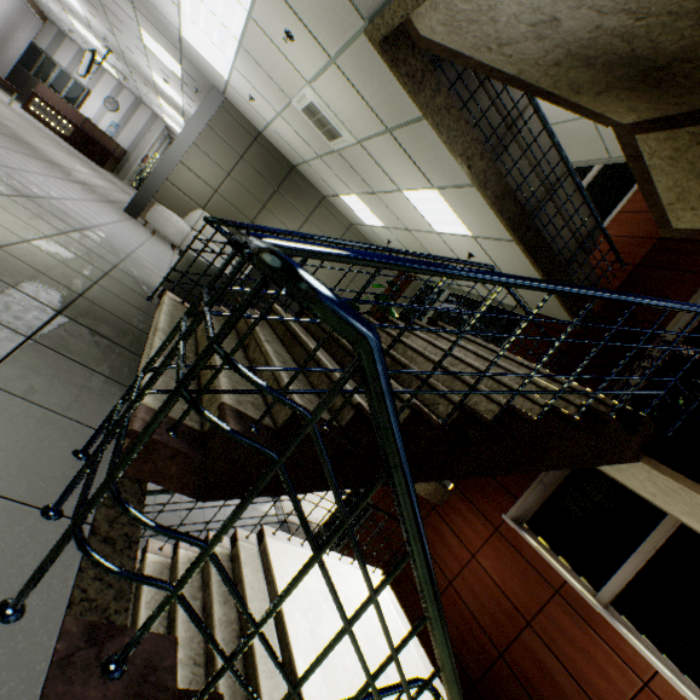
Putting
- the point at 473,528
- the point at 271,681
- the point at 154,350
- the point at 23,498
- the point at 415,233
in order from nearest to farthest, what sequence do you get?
the point at 23,498
the point at 154,350
the point at 271,681
the point at 473,528
the point at 415,233

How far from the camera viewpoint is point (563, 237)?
5.70 m

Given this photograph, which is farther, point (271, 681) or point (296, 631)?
point (296, 631)

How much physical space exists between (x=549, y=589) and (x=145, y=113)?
22012mm

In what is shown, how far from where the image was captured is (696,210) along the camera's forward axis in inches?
206

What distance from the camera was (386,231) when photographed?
8.86 metres

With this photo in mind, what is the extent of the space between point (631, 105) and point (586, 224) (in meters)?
1.73

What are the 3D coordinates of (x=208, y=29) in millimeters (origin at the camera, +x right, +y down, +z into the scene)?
(-2209, -4971, 6133)

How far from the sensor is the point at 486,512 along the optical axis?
18.2 feet

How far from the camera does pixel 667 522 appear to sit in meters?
4.20

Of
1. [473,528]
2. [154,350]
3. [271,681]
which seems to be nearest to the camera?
[154,350]

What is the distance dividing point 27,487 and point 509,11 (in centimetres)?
423

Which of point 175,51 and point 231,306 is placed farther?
point 175,51

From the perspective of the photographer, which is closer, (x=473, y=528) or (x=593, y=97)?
(x=593, y=97)

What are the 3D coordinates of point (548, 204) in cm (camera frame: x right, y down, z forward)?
(270, -197, 540)

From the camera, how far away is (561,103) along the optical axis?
15.0ft

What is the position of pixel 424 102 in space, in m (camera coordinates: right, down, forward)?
(0.75, -2.50, 4.00)

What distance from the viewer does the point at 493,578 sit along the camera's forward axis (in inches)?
196

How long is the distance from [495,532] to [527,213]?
13.9ft

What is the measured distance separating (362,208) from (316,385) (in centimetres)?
701

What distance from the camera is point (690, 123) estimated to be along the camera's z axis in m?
4.38

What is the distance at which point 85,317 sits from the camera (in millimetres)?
2395

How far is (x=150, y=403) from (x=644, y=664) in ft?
16.4
